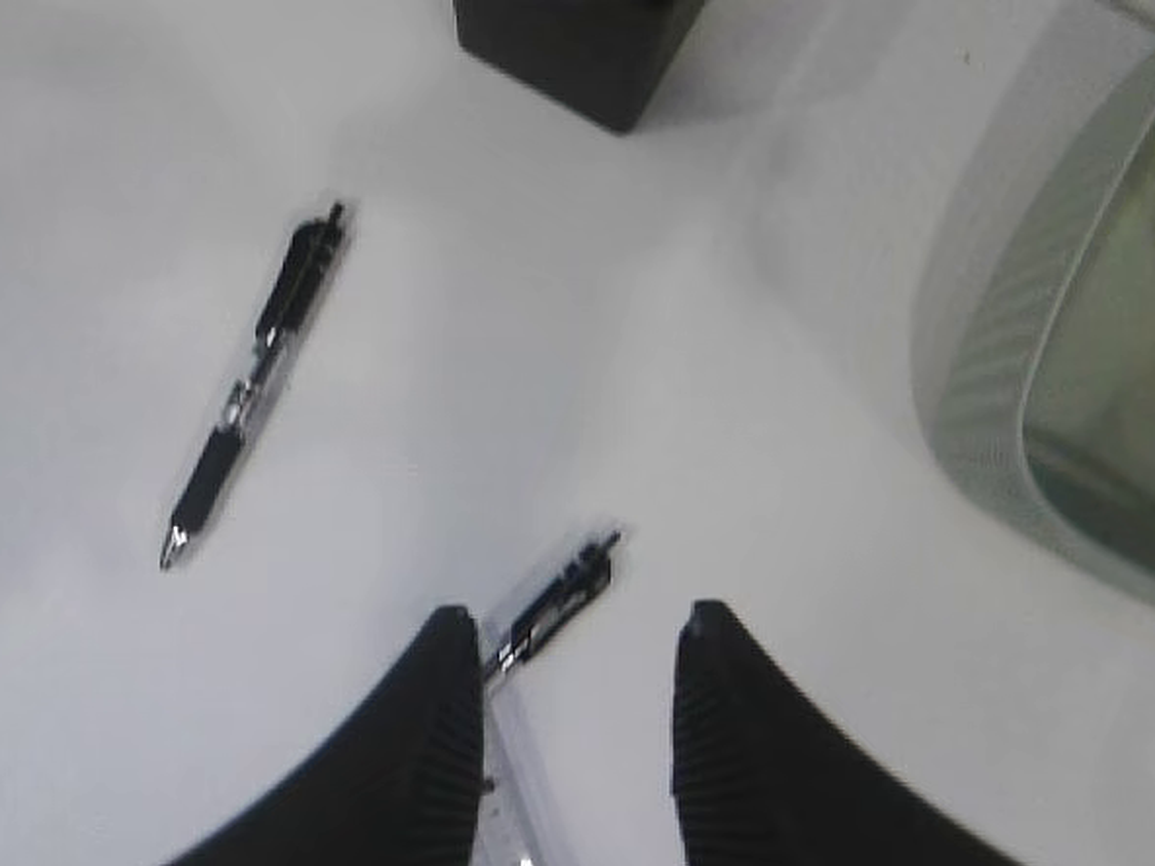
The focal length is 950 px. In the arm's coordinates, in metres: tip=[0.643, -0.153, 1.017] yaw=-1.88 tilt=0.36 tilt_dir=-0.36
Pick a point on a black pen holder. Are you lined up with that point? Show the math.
Black pen holder: at (599, 57)
Where the gripper would land: (549, 460)
Gap right in the picture ≈ 0.017 m
Gap up in the picture ≈ 0.131 m
Picture right, in the arm's axes = (cos(yaw), sin(yaw)) = (cos(-1.88), sin(-1.88)) = (-0.304, -0.953)
Picture up, in the arm's axes = (-sin(yaw), cos(yaw)) = (0.953, -0.304)
Move = gap right · picture right + gap up · picture up = 0.017 · (-0.304, -0.953) + 0.131 · (0.953, -0.304) = (0.120, -0.056) m
Target = tip + move = (0.643, -0.153) + (0.120, -0.056) = (0.763, -0.209) m
Distance to move = √(0.120² + (-0.056)²) = 0.132 m
Lined up (within 0.02 m)? 0.132 ≥ 0.02, so no
